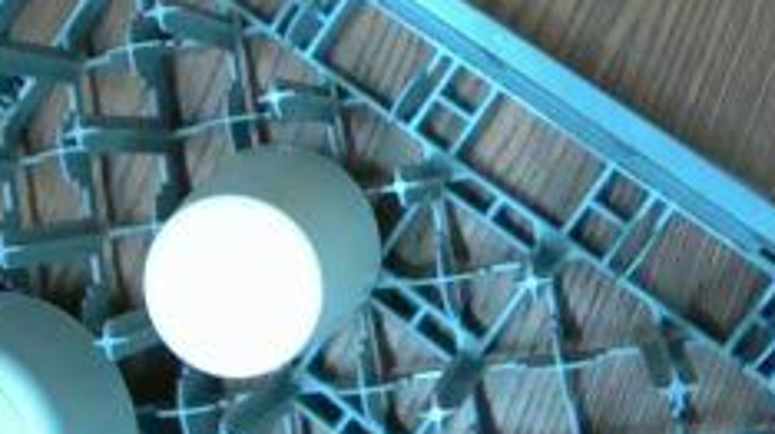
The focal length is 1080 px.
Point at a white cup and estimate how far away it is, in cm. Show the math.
Position in the image: (269, 246)
Edge pixels: (193, 195), (329, 331)
Apparent size = sqrt((329 - 193)^2 + (331 - 195)^2) = 192 px
True size: about 5.9 cm
Distance = focal length * true size / apparent size = 1080 * 5.9 / 192 = 33.2 cm
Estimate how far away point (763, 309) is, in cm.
39.9
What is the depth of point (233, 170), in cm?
37.3
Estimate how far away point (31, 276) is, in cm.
48.0
